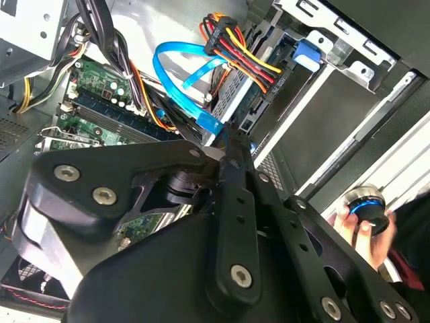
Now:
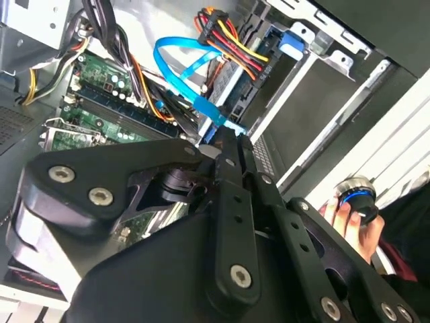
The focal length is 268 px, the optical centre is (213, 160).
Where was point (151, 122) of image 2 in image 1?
[152, 131]
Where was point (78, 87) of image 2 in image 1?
[75, 95]
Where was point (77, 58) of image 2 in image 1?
[74, 64]
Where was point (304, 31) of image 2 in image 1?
[321, 40]
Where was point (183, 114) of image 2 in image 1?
[185, 123]
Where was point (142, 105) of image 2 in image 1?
[143, 114]
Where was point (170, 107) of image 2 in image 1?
[171, 116]
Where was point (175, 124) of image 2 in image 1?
[176, 133]
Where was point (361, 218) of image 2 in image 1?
[372, 228]
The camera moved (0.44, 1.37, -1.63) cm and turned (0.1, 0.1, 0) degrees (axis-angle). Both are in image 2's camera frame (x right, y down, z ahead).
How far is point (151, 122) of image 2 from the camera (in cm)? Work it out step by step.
In image 1: (152, 131)
Lens distortion: small
Corrected for the turn = (152, 131) rotated by (-0.1, -0.1, 0) degrees = (152, 131)
Disparity in y = 131 - 122 = 9 px, too small to triangulate
Depth ≈ 34.1 cm
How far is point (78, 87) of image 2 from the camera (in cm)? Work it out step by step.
In image 1: (75, 95)
Lens distortion: small
Corrected for the turn = (75, 95) rotated by (-0.1, -0.1, 0) degrees = (74, 95)
Disparity in y = 95 - 87 = 8 px, too small to triangulate
Depth ≈ 31.3 cm
